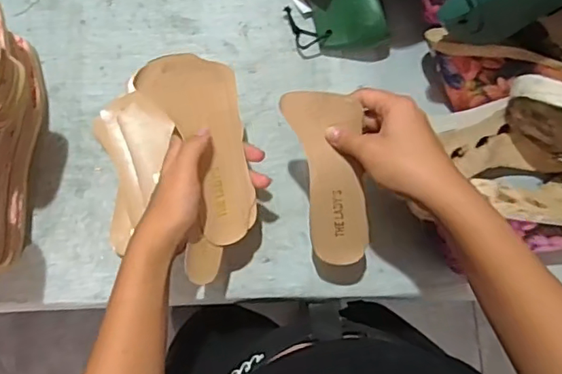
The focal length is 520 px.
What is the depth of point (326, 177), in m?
0.447
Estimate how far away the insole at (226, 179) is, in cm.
45.5
